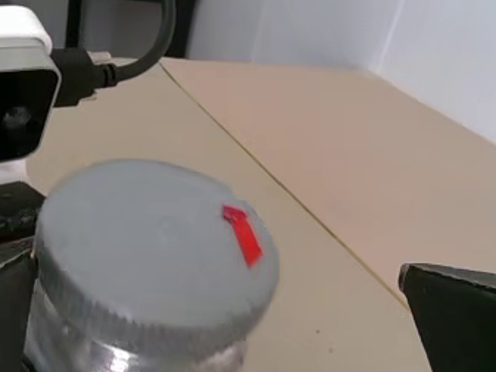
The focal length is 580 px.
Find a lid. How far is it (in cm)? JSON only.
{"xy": [150, 263], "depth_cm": 10.3}
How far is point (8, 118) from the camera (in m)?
0.17
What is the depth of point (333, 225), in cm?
50.0
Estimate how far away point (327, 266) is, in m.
0.45
